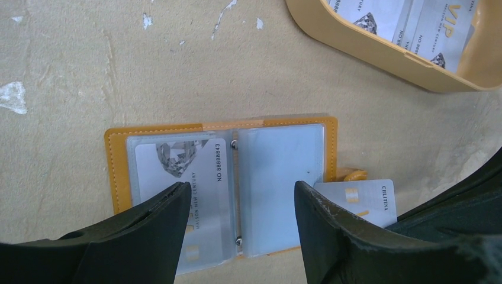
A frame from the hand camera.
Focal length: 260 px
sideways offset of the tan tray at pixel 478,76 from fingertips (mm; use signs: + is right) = 192
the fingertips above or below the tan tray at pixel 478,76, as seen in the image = below
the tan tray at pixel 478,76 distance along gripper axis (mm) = 99
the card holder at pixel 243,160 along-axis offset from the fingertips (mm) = 26
